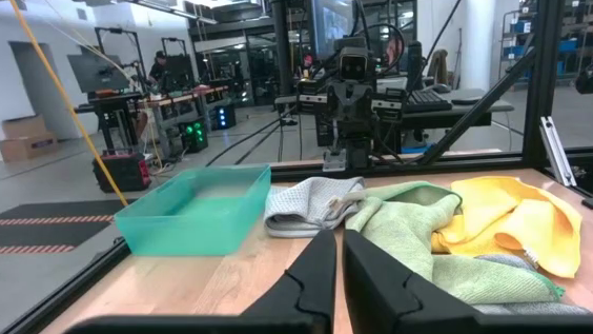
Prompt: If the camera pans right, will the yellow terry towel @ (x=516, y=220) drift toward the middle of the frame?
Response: yes

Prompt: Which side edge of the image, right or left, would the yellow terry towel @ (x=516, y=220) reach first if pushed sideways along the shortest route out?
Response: right

